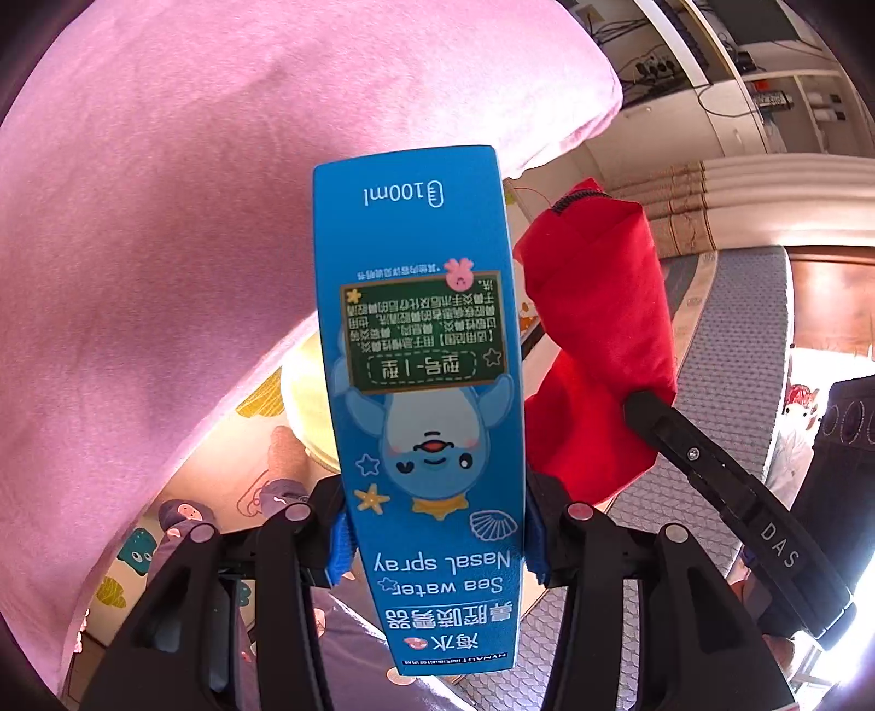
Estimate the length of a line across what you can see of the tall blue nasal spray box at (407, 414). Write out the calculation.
True size ≈ 4.5 cm
Endpoints: (333, 422), (521, 404)
Size in the image = √((521 - 333)² + (422 - 404)²) = 189 px
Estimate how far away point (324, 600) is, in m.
0.303
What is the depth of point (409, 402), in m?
0.076
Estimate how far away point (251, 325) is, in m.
0.174
